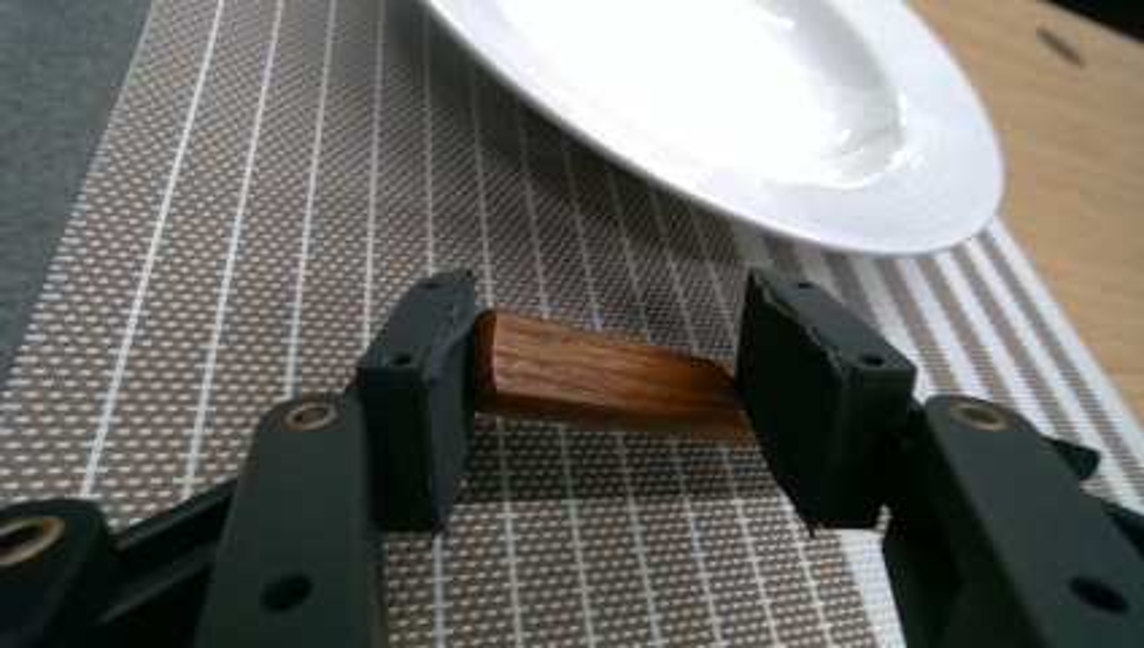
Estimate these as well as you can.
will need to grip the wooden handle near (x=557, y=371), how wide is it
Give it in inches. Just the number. 0.6
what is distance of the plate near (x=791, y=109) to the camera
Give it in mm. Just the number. 212
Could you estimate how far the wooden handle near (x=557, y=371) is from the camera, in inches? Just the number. 3.7
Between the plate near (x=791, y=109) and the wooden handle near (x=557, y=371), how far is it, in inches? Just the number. 6.6
